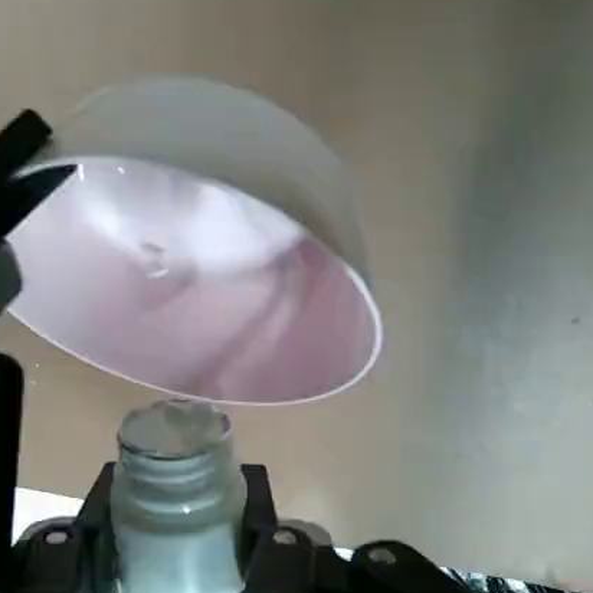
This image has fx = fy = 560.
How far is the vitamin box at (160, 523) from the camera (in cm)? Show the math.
Physical size ≈ 2.7 cm
Edges: (112, 523), (239, 523)
Size in the image = 239 - 112 = 127 px
Depth = focal length × physical size / size in the image = 560 × 2.7 / 127 = 11.9 cm
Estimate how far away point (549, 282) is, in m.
0.342
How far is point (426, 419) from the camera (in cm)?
42.8
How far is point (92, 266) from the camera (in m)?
0.195
